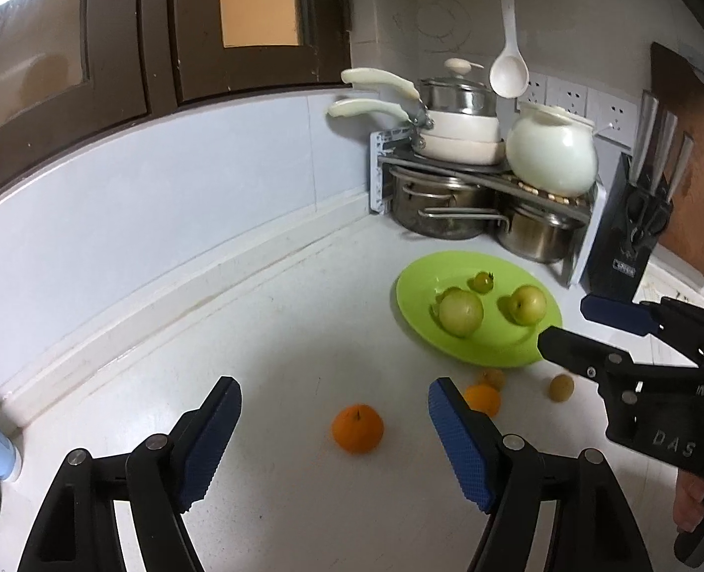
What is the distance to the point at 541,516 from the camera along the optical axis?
159 mm

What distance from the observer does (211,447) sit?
0.074 m

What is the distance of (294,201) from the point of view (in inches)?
18.35

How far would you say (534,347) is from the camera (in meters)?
0.293

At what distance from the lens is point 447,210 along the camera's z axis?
0.453 m

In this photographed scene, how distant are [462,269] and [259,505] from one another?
15.19 inches

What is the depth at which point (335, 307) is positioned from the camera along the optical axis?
14.87 inches

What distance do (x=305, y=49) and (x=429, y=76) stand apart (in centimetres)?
24.6

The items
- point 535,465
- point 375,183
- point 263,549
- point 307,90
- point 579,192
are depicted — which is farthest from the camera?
point 375,183

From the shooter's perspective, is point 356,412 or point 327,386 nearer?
point 356,412

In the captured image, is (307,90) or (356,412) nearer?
(356,412)

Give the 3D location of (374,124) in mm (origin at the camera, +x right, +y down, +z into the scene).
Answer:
(47, -310, 529)

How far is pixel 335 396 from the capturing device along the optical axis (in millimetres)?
273

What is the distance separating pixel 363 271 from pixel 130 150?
0.347 m

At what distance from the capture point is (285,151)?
1.355ft

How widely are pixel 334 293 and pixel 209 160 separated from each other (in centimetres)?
23.9

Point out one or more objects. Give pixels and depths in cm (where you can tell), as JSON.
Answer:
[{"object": "black knife block", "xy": [632, 232]}, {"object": "green plate", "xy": [413, 287], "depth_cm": 38.2}, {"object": "white jar", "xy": [552, 153], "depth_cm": 32.3}, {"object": "pot rack", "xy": [494, 180], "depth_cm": 41.1}]

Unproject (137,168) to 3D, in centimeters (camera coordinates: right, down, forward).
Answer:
(-23.5, -13.6, 26.2)
